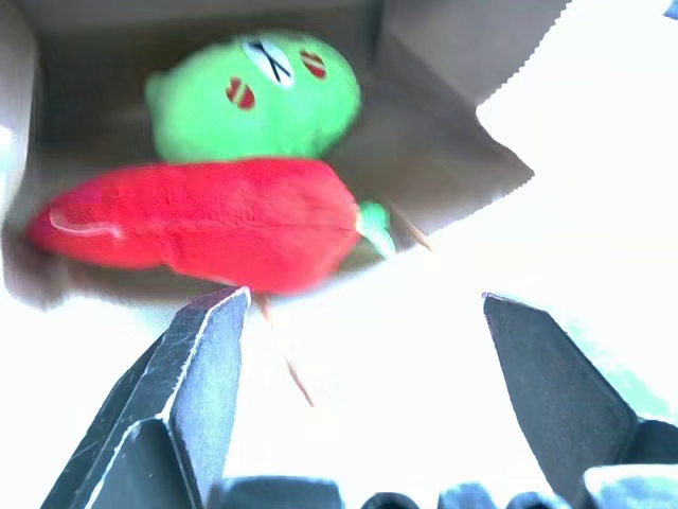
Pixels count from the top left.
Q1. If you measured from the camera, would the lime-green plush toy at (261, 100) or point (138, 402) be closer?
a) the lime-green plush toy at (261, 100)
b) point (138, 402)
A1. b) point (138, 402)

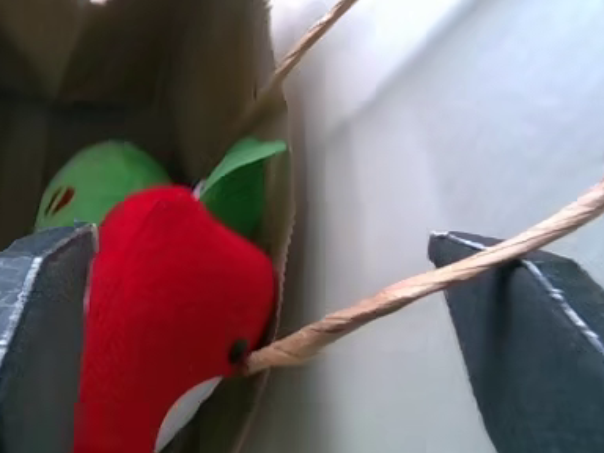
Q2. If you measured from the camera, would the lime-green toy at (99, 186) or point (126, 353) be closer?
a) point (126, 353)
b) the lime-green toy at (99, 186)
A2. a) point (126, 353)

